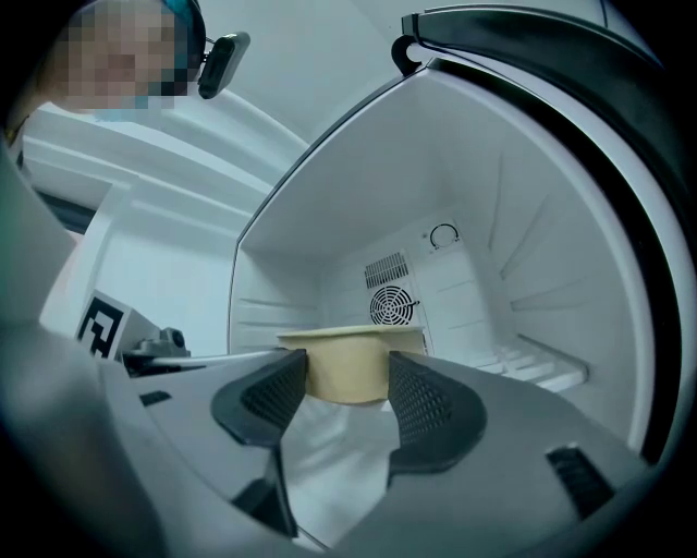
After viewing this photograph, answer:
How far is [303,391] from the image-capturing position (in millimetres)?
91

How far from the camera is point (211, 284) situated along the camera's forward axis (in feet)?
2.131

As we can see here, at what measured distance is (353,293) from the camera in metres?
0.347

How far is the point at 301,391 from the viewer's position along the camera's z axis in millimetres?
87

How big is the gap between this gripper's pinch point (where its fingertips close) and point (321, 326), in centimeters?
27.7

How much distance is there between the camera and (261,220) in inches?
9.35

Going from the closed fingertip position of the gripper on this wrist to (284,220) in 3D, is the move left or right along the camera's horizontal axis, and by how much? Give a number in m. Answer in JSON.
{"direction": "left", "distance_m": 0.096}

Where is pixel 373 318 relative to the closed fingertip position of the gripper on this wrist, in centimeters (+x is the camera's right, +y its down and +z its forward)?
(5.2, 3.1, 19.7)

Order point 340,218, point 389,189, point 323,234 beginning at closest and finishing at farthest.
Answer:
point 389,189
point 340,218
point 323,234

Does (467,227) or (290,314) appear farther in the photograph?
(290,314)

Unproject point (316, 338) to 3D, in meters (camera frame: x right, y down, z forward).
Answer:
(-0.021, 0.040, 0.098)

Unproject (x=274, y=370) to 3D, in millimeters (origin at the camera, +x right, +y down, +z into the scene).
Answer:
(-33, 43, 64)

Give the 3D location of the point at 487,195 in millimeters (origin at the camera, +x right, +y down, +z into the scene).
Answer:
(127, -73, 117)

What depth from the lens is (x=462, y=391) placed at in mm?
44

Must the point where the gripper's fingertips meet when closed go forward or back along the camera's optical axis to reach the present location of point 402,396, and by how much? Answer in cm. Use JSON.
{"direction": "back", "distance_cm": 3.3}

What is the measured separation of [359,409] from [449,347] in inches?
8.43

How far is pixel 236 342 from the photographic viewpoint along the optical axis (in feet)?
0.739

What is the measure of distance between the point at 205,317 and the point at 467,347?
0.898 metres

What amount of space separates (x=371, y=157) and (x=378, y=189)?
50 mm

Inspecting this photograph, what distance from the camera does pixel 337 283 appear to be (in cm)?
38.3

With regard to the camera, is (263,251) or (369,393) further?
(263,251)

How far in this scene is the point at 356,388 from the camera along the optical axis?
0.086 meters

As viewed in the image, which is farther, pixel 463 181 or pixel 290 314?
pixel 290 314

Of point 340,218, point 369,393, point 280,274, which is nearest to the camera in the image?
point 369,393

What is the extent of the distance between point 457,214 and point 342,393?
11.38 inches

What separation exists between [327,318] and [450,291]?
26.7 centimetres

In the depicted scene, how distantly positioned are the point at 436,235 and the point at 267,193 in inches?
41.16
